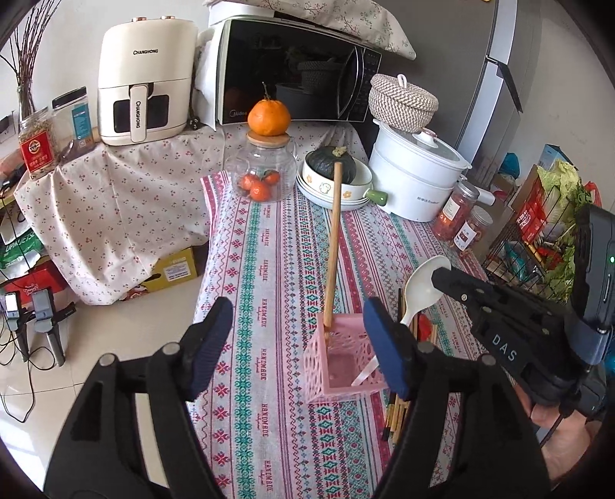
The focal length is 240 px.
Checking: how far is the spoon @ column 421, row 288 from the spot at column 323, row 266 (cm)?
Somewhere around 20.8 centimeters.
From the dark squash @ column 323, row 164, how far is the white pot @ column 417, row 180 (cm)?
Roughly 19.5 centimeters.
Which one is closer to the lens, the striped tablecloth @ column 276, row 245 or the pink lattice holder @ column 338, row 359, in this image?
Looks like the pink lattice holder.
